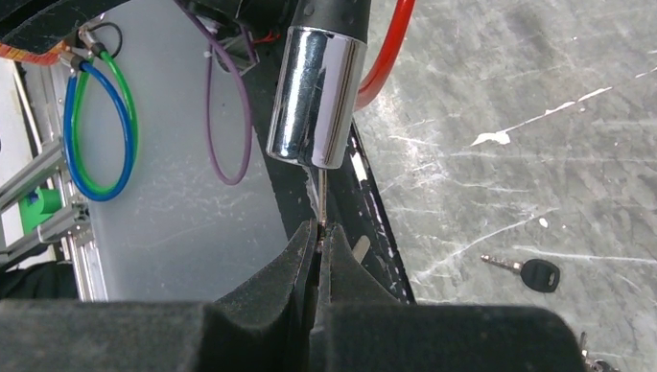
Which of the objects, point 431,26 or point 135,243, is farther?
point 135,243

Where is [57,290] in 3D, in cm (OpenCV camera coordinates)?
(-50.0, 19.3, 77.6)

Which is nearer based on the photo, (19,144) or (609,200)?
(609,200)

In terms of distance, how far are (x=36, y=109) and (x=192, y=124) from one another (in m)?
2.473

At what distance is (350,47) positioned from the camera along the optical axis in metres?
0.119

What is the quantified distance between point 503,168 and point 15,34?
342 millimetres

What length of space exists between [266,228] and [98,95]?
40.4 cm

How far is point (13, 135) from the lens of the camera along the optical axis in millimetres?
2428

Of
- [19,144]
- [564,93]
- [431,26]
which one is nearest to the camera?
[564,93]

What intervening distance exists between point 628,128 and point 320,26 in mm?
305

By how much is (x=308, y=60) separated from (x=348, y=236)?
1.099 ft

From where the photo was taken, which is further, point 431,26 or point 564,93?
point 431,26

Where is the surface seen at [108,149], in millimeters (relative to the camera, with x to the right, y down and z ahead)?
(-349, -59, 665)

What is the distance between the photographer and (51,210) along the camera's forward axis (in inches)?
30.30

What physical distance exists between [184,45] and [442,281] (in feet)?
1.490

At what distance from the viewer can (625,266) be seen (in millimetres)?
314

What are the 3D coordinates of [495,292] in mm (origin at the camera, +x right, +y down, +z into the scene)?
(147, 94, 364)

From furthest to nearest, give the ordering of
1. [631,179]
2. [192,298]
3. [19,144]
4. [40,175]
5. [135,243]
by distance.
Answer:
1. [19,144]
2. [40,175]
3. [135,243]
4. [192,298]
5. [631,179]

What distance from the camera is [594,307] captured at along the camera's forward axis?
32.5 centimetres

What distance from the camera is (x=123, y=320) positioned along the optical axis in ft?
0.109

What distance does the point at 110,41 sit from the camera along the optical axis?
2.174ft

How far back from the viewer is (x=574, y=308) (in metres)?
0.332

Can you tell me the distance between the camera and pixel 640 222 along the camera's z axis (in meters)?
0.309
